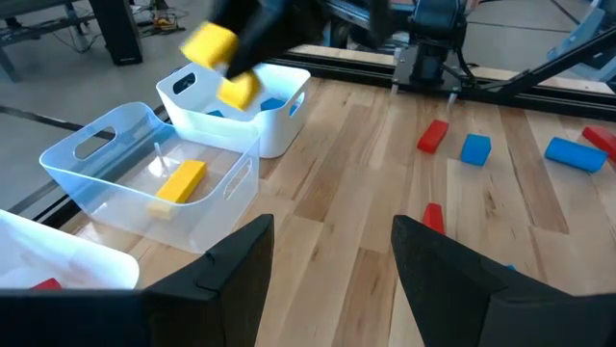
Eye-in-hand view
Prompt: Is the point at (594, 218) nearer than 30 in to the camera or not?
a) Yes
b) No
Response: a

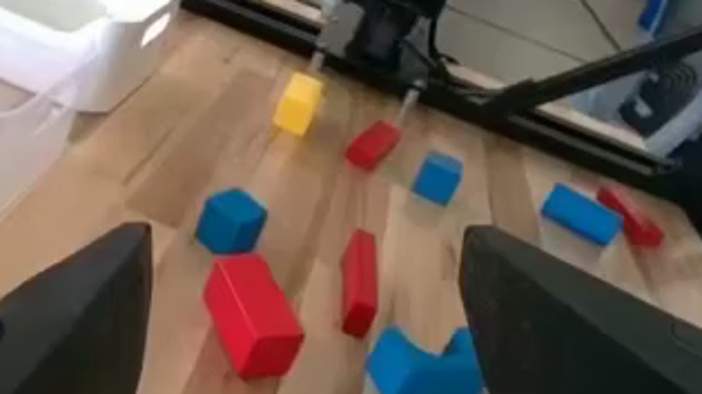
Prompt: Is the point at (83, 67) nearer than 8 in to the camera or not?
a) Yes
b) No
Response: b

